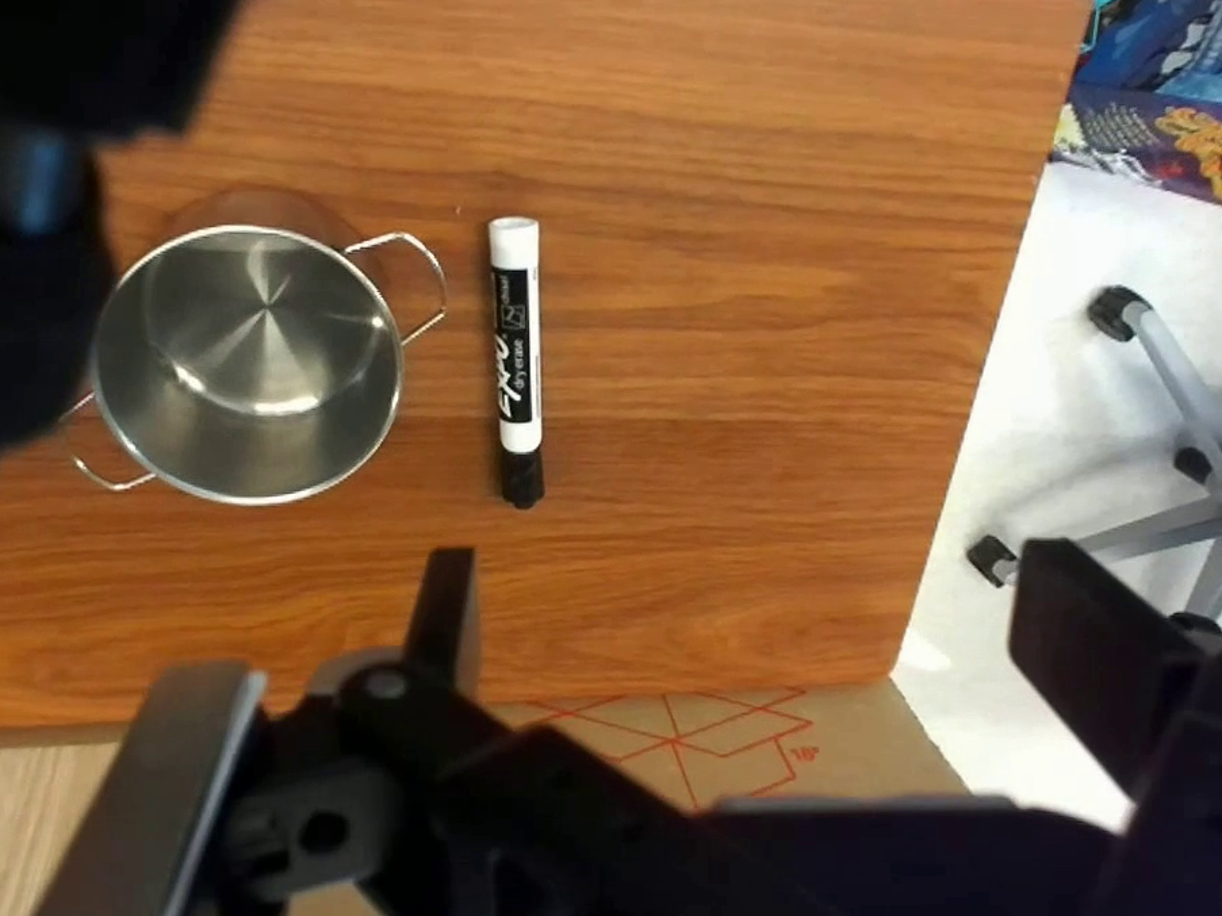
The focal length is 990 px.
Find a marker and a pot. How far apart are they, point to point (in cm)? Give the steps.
Marker: at (518, 360), depth ≈ 37.8 cm
Pot: at (252, 380), depth ≈ 38.0 cm
Gap across the image ≈ 10.2 cm
Depth gap = 38.0 - 37.8 = 0.2 cm
Distance = sqrt(gap across the image^2 + depth gap^2) = sqrt(10.2^2 + 0.2^2) = 10.2 cm
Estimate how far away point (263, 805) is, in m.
0.100
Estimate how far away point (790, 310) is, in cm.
40.9
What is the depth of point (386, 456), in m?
0.407
